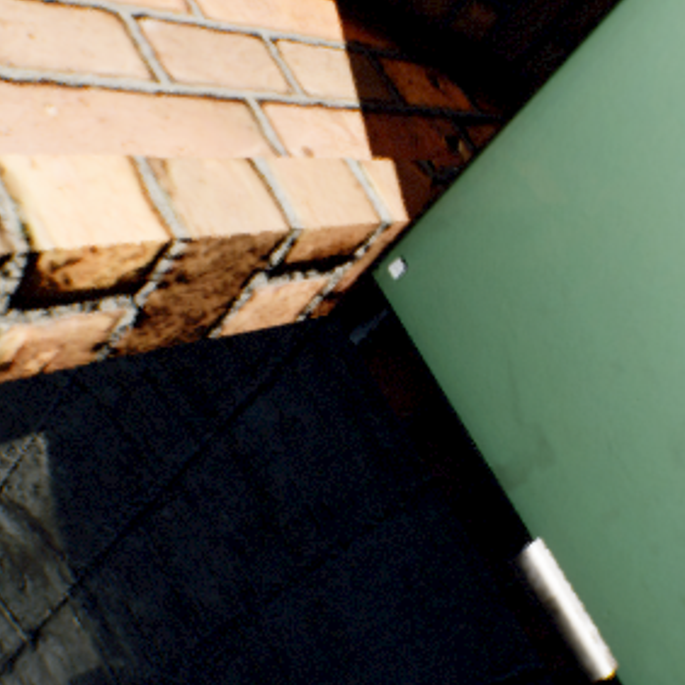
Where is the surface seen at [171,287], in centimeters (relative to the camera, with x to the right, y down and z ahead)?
(-13, -5, 67)

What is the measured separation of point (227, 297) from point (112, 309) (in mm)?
113

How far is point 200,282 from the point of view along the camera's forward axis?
0.69 m

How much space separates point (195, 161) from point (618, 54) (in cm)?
35

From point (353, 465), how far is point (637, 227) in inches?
35.1

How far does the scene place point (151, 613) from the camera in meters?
2.03

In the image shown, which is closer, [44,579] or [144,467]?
[144,467]

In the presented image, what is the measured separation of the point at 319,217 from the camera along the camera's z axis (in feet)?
2.33

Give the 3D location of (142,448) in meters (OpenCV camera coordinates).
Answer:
(-0.43, 0.23, 1.84)

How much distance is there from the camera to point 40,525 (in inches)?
89.2

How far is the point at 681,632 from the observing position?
637 millimetres

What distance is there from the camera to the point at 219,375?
1.59 metres

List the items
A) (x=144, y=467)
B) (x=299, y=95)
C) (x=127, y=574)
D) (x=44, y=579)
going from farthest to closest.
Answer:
1. (x=44, y=579)
2. (x=127, y=574)
3. (x=144, y=467)
4. (x=299, y=95)

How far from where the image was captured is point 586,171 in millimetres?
624

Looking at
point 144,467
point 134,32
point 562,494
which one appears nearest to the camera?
point 562,494

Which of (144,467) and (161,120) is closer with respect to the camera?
(161,120)

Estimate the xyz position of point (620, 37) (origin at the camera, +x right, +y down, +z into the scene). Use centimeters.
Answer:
(22, -24, 58)

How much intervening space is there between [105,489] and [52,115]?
148 centimetres

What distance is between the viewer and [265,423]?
5.08 feet

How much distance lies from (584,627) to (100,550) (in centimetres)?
166

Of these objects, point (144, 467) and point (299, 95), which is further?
point (144, 467)

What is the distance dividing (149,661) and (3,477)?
24.4 inches

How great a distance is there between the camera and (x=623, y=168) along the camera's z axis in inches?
23.6
